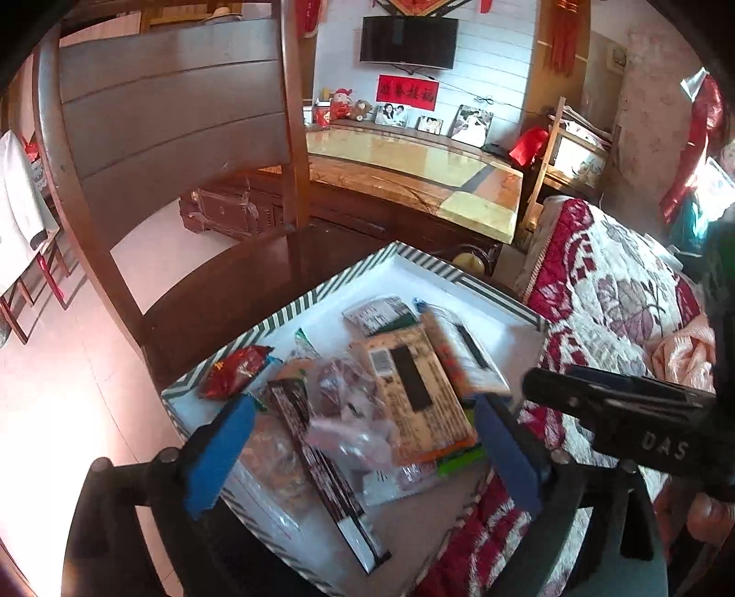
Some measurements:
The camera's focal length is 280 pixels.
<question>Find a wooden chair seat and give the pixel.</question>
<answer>(221, 294)</answer>
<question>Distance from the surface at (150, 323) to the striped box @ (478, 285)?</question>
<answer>39.9cm.</answer>
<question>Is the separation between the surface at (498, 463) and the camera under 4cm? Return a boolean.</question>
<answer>False</answer>
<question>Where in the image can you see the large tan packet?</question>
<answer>(409, 391)</answer>
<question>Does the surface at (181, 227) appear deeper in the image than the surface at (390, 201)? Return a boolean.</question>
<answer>True</answer>
